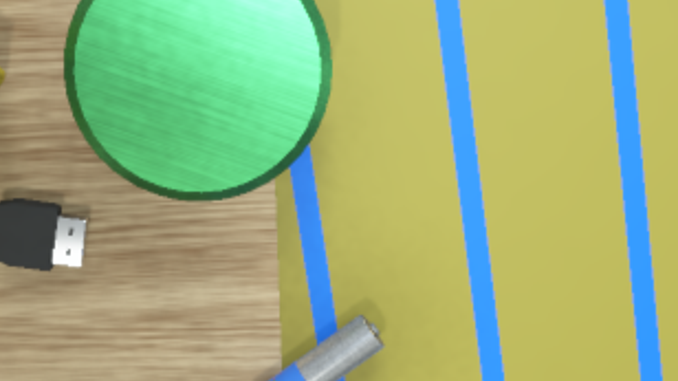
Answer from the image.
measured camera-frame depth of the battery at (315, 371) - 37.2 cm.
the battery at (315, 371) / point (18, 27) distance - 15.7 cm.
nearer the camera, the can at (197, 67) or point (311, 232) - The can at (197, 67).
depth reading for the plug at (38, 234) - 35.9 cm.
